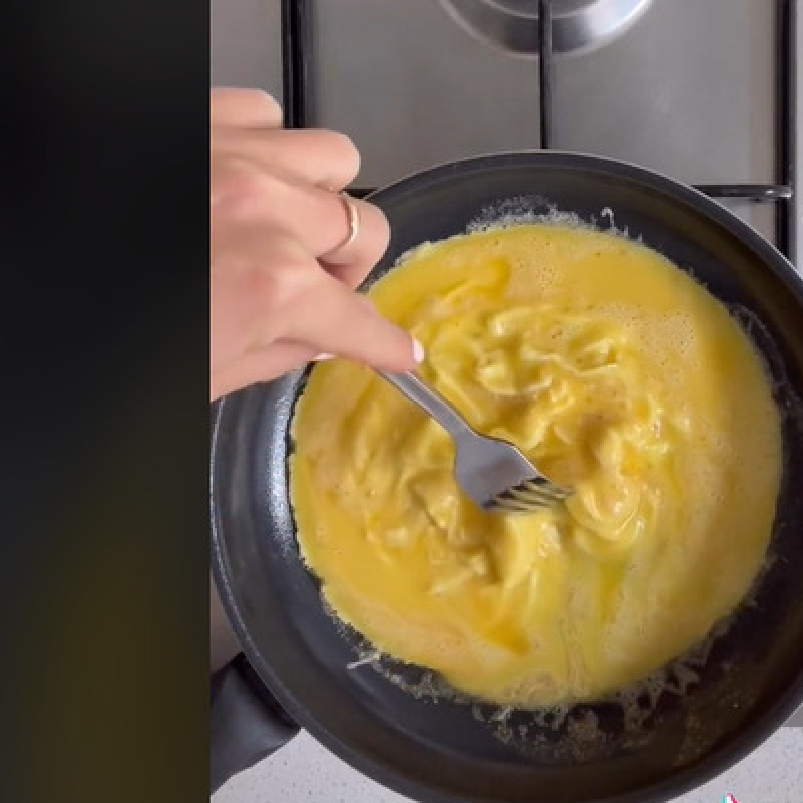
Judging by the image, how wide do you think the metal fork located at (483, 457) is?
About 0.9 inches
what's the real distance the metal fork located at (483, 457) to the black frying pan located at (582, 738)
About 5.0 inches
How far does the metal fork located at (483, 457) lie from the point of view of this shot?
About 26.1 inches
